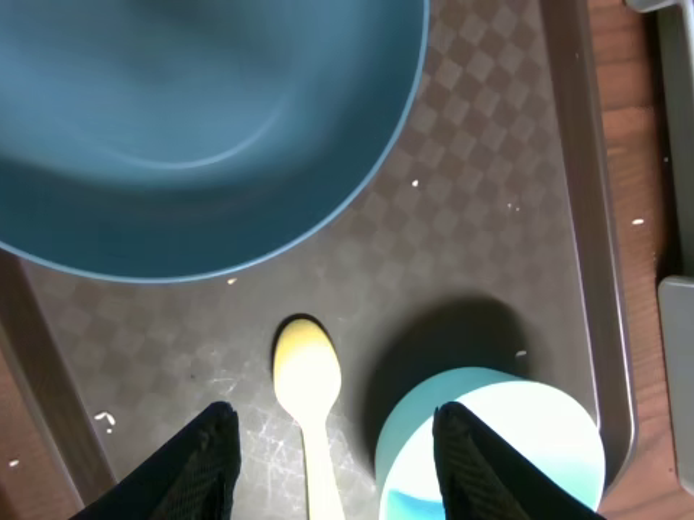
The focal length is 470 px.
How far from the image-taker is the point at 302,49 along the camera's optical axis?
0.690 feet

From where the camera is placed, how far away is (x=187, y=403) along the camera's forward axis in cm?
23.0

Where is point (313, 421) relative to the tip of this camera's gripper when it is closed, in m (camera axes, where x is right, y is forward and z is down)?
(-0.014, 0.148, 0.050)

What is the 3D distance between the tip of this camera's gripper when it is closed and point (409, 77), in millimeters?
137

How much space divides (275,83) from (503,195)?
13.0cm

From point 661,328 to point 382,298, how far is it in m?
0.186

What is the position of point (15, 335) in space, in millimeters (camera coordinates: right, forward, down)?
(-148, 203, 34)

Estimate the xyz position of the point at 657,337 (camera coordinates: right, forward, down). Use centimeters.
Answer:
(19.3, 29.5, 4.8)

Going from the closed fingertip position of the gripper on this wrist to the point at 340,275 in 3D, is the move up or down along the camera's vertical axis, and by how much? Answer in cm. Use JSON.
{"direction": "up", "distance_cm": 2.6}

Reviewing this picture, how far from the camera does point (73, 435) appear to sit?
21.9 cm

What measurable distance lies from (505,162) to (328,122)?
3.92 inches

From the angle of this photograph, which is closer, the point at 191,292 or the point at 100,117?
the point at 100,117

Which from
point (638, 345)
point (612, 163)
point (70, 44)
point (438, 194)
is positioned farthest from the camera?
point (638, 345)

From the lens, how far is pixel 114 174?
202 millimetres

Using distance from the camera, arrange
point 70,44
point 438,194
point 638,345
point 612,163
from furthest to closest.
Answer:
point 638,345, point 612,163, point 438,194, point 70,44

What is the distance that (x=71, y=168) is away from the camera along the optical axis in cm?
19.5

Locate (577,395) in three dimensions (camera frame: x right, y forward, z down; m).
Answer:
(0.139, 0.285, 0.081)

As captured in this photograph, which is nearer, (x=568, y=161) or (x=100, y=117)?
(x=100, y=117)

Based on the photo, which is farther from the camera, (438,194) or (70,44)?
(438,194)

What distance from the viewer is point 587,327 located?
278 mm

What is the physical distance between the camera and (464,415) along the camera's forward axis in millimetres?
84

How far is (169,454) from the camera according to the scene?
0.069m

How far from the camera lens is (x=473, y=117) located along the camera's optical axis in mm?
240

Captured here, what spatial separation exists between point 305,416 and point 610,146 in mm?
222

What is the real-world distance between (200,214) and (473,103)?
5.71 inches

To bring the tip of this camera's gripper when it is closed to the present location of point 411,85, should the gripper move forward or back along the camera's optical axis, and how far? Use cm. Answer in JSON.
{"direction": "forward", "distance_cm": 8.4}

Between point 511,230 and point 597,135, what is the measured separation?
68 mm
